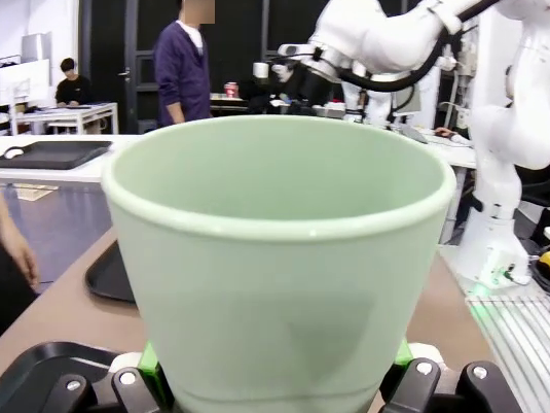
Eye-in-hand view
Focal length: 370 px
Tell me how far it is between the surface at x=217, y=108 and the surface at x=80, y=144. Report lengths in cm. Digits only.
295.3
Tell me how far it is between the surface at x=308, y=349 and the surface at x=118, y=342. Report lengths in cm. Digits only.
37.5
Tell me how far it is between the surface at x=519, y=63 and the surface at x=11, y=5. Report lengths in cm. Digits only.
553.8
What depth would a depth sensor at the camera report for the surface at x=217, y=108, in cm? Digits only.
404.3
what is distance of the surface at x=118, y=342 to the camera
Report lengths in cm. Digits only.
37.4
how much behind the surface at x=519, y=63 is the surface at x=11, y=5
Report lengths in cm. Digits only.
294.0
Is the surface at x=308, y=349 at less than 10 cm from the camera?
Yes
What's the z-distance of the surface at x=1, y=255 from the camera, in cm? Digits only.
41.9
